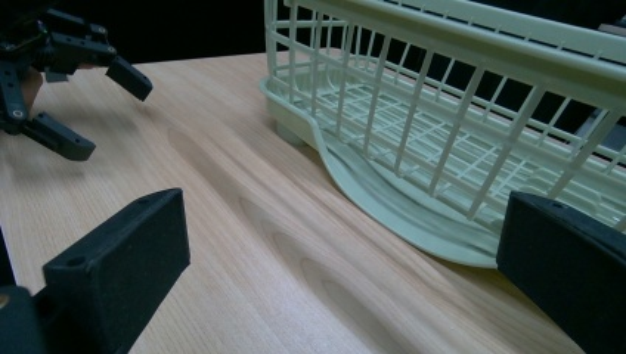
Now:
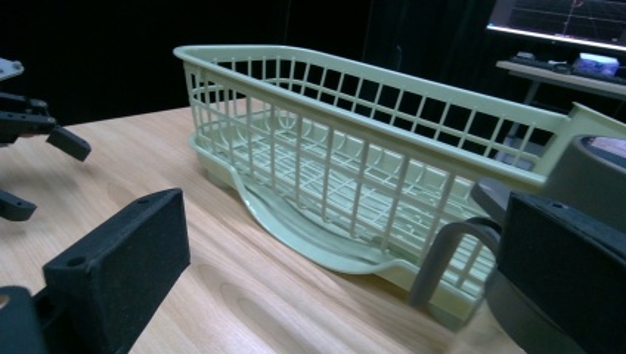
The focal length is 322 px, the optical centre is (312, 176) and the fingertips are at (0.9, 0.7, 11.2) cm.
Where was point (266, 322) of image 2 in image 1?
[359, 314]
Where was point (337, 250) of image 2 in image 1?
[438, 231]
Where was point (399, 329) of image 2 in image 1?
[528, 344]
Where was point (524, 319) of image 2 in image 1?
out of view
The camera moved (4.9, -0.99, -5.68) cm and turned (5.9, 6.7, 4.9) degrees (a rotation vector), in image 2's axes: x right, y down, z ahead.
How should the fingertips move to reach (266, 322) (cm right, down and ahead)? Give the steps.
Match in image 1: (359, 314)
Lens distortion: small
Without the rotation = (359, 314) rotated by (-5.9, -6.7, -4.9) degrees = (336, 350)
Shift in x = 336 − 266 = 70 px
Pixels from centre = 336 − 312 = 24 px
Depth = (focal length × move right − pixels from centre × move ahead) / shift = (322 × 4.9 − 24 × (-5.68)) / 70 = (1577.8 − (-136.32)) / 70 = 1714.12 / 70 = 24.5 cm
Right of the camera = (x − centre x) × depth / focal length = (266 − 312) × 24.5 / 322 = -3.5 cm
Down from the camera = (y − centre y) × depth / focal length = (322 − 176) × 24.5 / 322 = 11.1 cm
Offset = (right, down, depth) − fingertips = (-3.5, 11.1, 24.5) − (0.9, 0.7, 11.2) = (-4.4, 10.4, 13.3) cm
Is that point where the fingertips would close? no
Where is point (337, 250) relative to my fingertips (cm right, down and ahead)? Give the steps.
Match in image 1: (438, 231)
Lens distortion: small
Without the rotation = (438, 231) rotated by (-5.9, -6.7, -4.9) degrees = (404, 254)
Shift in x = 404 − 337 = 67 px
Pixels from centre = 404 − 312 = 92 px
Depth = (focal length × move right − pixels from centre × move ahead) / shift = (322 × 4.9 − 92 × (-5.68)) / 67 = (1577.8 − (-522.56)) / 67 = 2100.36 / 67 = 31.3 cm
Right of the camera = (x − centre x) × depth / focal length = (337 − 312) × 31.3 / 322 = 2.4 cm
Down from the camera = (y − centre y) × depth / focal length = (250 − 176) × 31.3 / 322 = 7.2 cm
Offset = (right, down, depth) − fingertips = (2.4, 7.2, 31.3) − (0.9, 0.7, 11.2) = (1.5, 6.5, 20.1) cm
Is that point where the fingertips would close? no
